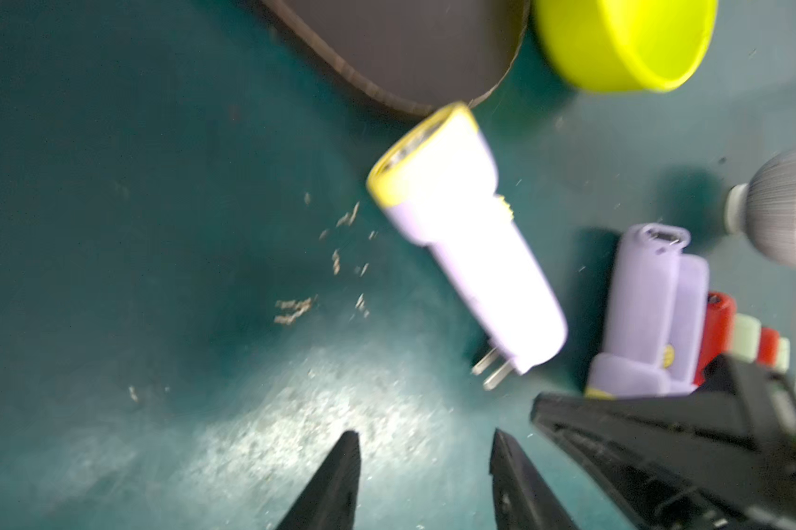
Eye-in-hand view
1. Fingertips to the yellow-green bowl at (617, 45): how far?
17.4 cm
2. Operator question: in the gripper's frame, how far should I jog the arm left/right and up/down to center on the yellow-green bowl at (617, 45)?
right: 8.5 cm; up: 10.9 cm
